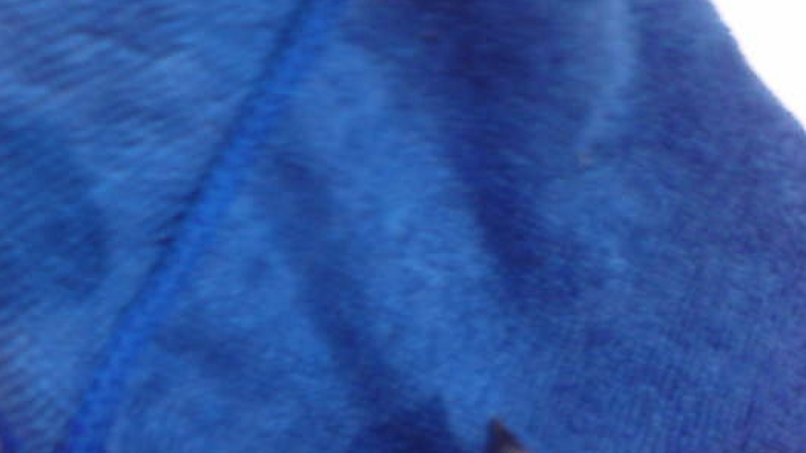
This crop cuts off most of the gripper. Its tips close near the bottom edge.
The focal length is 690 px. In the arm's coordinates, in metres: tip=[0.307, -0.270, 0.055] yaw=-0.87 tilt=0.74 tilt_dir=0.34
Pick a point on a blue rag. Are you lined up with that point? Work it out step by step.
Blue rag: pixel (361, 183)
Where the gripper would land if it went straight down: (241, 430)
Offset right in the image ~ 0.017 m
Offset up in the image ~ 0.039 m
Image right, in the arm's axes = (cos(yaw), sin(yaw)) = (cos(-0.87), sin(-0.87)) = (0.645, -0.764)
Image up, in the arm's axes = (-sin(yaw), cos(yaw)) = (0.764, 0.645)
Move = offset right * image right + offset up * image up = 0.017 * (0.645, -0.764) + 0.039 * (0.764, 0.645) = (0.041, 0.012) m
Goal = tip + move = (0.307, -0.270) + (0.041, 0.012) = (0.348, -0.258) m
Length of the move = sqrt(0.041**2 + 0.012**2) = 0.043 m
Lined up (within 0.02 m)? 0.043 >= 0.02, so no
